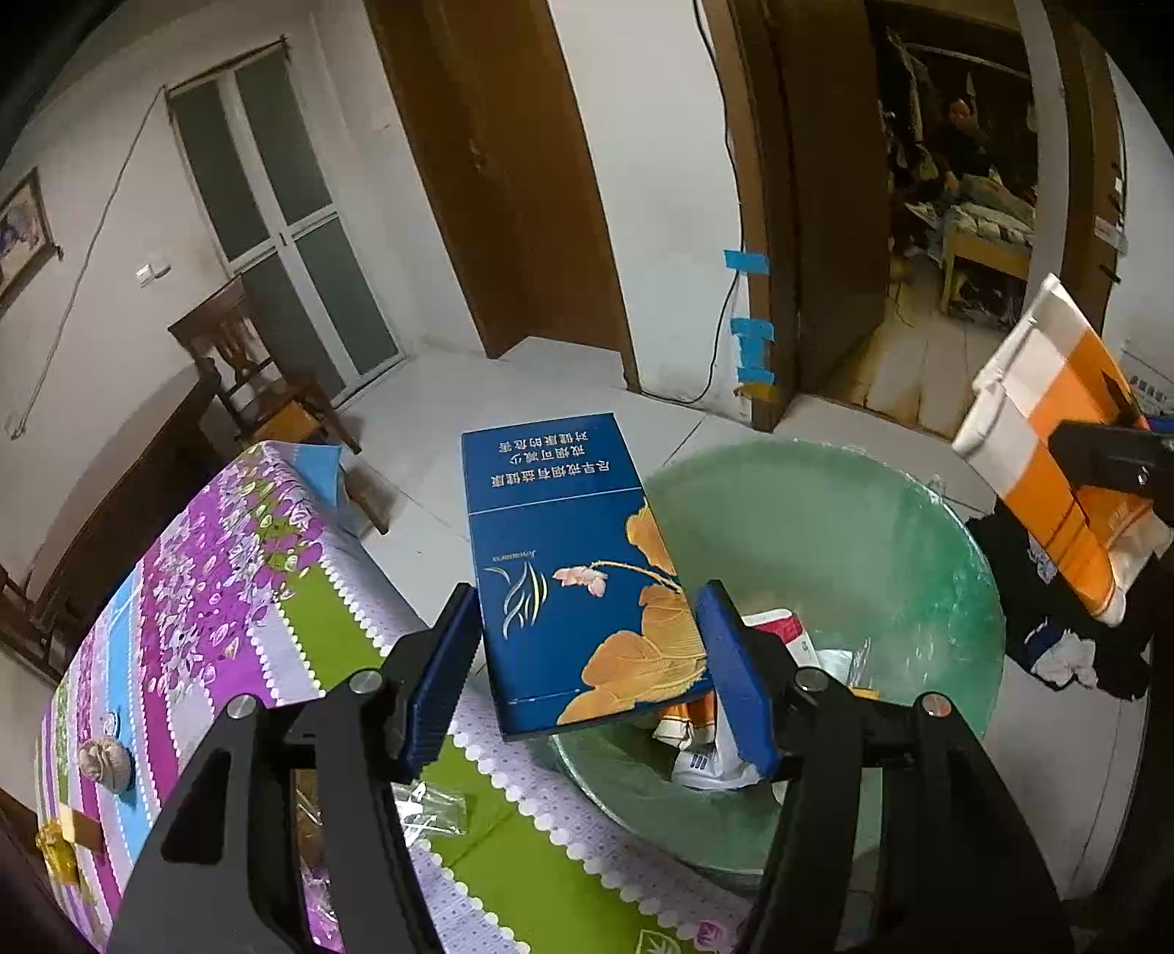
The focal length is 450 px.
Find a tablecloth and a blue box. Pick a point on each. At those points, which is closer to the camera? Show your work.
Tablecloth: pixel (235, 558), depth ≈ 29.1 cm
Blue box: pixel (566, 558), depth ≈ 12.2 cm
Compare the depths: 12.2 < 29.1
Answer: blue box
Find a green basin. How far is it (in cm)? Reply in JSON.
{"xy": [844, 529], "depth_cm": 26.3}
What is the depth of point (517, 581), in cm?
11.8
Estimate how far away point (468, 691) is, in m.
0.187
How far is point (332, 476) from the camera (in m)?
0.531
